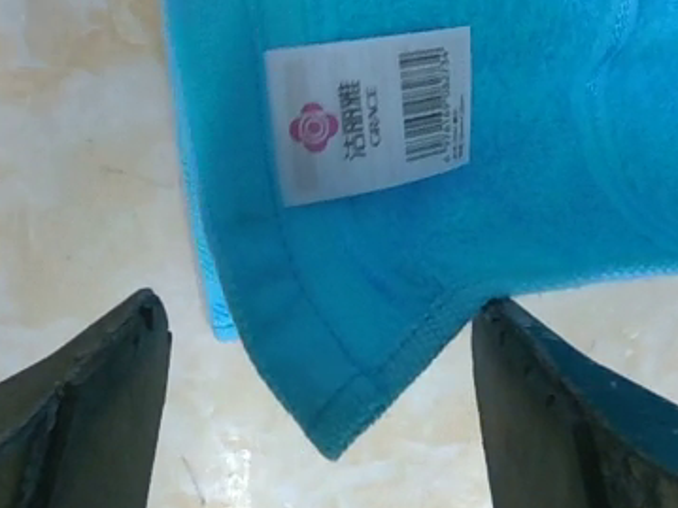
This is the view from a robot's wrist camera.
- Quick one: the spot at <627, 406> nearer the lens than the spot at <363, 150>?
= yes
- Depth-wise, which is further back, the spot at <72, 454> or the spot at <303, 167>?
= spot at <303, 167>
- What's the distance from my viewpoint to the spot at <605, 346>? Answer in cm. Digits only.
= 25.8
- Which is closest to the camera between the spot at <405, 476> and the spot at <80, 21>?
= spot at <80, 21>
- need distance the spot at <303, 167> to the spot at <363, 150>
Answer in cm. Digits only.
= 1.6
